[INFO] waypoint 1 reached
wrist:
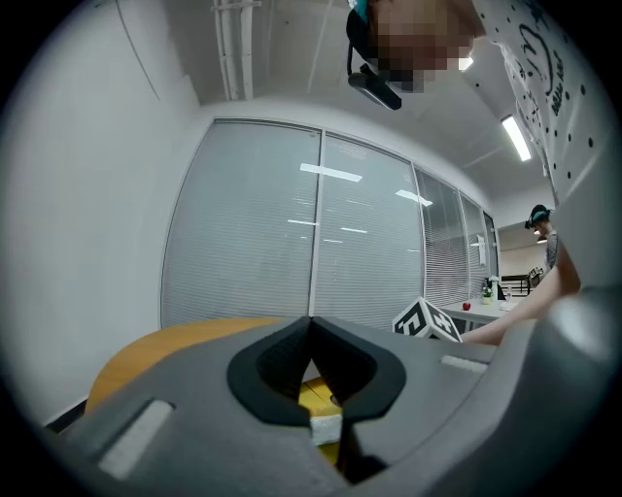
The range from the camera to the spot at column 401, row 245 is 121.1 centimetres.
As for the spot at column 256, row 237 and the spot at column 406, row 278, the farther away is the spot at column 406, row 278.
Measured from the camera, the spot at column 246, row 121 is 108.3 centimetres away.
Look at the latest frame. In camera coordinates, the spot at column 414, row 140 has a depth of 156.6 centimetres.
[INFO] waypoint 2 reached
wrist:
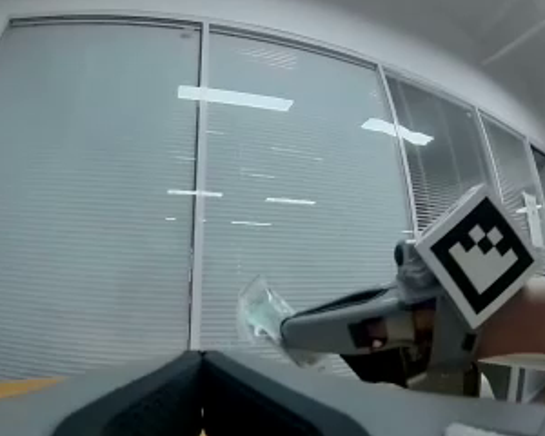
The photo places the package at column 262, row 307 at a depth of 23.9 centimetres.
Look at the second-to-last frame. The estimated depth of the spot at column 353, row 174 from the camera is 120.8 centimetres.
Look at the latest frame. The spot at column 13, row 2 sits 86.0 centimetres from the camera.
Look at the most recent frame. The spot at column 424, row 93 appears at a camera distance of 186.0 centimetres.
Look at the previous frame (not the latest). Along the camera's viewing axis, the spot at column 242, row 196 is 98.3 centimetres out.
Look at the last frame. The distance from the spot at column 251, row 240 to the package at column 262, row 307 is 85.3 centimetres.
